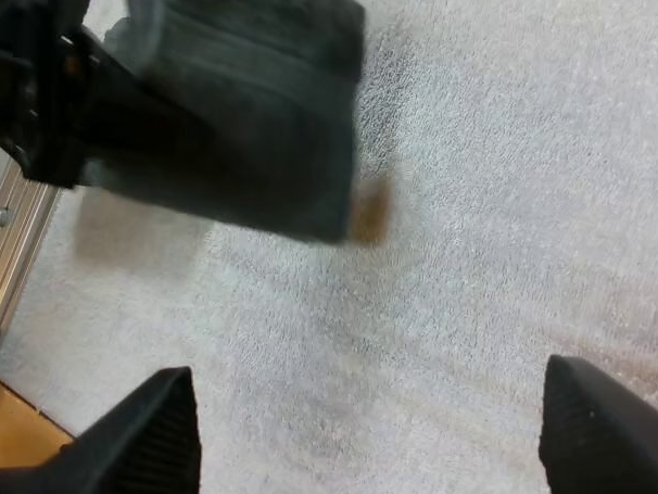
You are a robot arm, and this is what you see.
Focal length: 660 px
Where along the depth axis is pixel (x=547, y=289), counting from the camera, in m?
Pixel (x=547, y=289) appears at a camera distance of 0.391 metres.
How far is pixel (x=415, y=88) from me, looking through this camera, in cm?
Looking through the camera, pixel (x=415, y=88) is about 47.3 centimetres away.
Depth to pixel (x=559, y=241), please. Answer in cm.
Relative to the camera, pixel (x=559, y=241) sits at a depth of 39.4 centimetres.
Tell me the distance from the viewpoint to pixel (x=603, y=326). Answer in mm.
Seen from the camera, pixel (x=603, y=326) lies at a depth of 370 millimetres.
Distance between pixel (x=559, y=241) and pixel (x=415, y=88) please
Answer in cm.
Going straight from pixel (x=559, y=241) to pixel (x=415, y=88) covers 15.5 centimetres.
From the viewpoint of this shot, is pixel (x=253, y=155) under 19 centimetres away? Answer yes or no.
No
